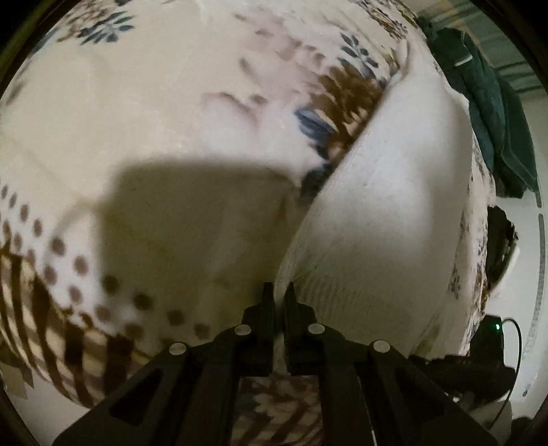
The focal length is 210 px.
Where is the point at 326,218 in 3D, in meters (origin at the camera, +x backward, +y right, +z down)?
(-0.141, 0.035, -0.011)

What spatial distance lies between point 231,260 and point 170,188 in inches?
2.00

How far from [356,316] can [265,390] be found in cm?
9.2

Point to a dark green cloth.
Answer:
(486,100)

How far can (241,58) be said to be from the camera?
0.355 ft

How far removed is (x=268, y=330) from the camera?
0.268 ft

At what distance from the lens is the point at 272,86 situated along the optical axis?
11.9 centimetres

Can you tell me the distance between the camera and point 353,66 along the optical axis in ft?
0.53

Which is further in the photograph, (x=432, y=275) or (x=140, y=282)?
(x=432, y=275)

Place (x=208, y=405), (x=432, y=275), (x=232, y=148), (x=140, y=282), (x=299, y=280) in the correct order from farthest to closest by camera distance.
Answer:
(x=432, y=275)
(x=299, y=280)
(x=232, y=148)
(x=140, y=282)
(x=208, y=405)

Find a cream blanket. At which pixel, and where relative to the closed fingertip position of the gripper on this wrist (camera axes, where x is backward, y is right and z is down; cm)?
[144, 113], offset (4.3, -7.2, -10.2)

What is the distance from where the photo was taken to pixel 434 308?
21.3cm

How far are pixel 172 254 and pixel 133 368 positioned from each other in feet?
0.24

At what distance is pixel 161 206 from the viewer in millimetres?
96

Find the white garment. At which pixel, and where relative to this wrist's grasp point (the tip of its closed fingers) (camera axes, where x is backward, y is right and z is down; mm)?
[384,220], offset (-38, 97, -47)

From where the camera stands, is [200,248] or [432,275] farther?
[432,275]

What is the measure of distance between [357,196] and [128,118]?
0.17m

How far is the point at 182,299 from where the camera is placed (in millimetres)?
100

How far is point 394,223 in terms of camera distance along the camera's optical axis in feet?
0.57

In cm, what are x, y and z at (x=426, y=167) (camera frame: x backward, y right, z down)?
(-20.3, 18.9, -8.2)
